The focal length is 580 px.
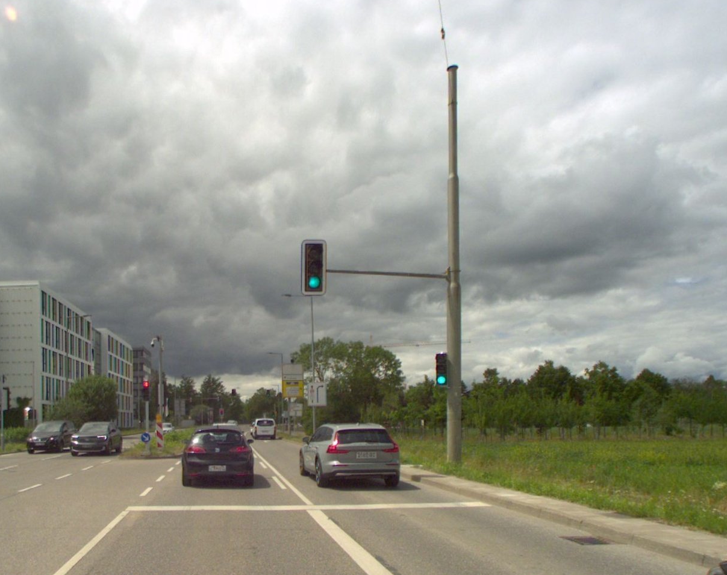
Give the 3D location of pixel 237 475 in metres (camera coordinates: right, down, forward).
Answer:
(-2.67, 3.96, 12.10)

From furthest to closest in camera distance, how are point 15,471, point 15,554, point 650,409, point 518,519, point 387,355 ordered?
1. point 387,355
2. point 650,409
3. point 15,471
4. point 518,519
5. point 15,554

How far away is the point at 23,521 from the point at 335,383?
218 feet

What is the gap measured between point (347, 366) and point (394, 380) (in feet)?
22.7

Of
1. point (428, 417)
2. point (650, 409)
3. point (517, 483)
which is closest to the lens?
point (517, 483)

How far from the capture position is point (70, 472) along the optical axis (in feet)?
51.9

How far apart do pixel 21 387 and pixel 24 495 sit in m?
62.6

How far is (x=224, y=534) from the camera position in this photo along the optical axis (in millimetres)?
7324

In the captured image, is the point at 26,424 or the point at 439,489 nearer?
the point at 439,489

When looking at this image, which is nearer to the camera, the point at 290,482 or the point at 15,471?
the point at 290,482

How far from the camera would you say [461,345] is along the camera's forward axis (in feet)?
55.2

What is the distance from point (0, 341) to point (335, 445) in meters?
66.5

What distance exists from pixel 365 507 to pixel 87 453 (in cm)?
2106

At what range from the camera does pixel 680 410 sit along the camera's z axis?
6216 centimetres

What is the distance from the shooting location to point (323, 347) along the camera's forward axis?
78951 millimetres

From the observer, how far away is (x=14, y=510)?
8545 millimetres

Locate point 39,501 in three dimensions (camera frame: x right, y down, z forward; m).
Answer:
(-6.28, 3.99, 9.90)

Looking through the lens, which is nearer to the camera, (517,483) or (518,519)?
(518,519)

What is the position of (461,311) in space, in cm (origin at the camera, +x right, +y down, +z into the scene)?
(243, 72, 1698)

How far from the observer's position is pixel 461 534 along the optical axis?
7.74m

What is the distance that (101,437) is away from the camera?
24817 mm

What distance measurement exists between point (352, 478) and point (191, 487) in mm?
3724

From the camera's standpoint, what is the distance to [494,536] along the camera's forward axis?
7758mm
